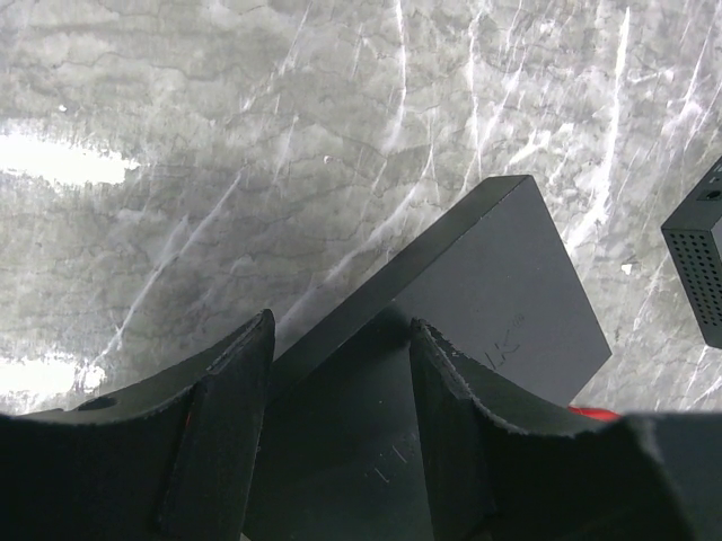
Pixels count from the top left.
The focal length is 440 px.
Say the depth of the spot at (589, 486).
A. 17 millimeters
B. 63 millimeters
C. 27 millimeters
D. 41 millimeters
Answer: D
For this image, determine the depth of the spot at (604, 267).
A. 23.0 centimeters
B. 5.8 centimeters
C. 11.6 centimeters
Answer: A
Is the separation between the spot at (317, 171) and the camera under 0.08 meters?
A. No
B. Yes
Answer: A
